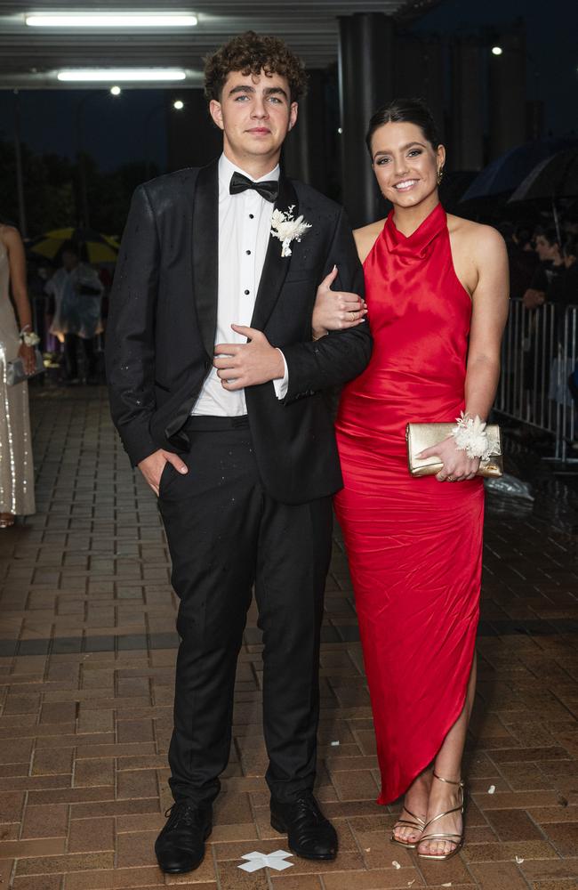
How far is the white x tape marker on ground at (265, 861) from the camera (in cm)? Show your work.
Edges: (237, 866), (293, 863)
True size ≈ 16.7 cm
Size in pixels = √((293 - 237)² + (866 - 863)²) = 56 px
Focal length ≈ 1210 px
Depth = focal length × true size / size in pixels = 1210 × 16.7 / 56 = 360.8 cm
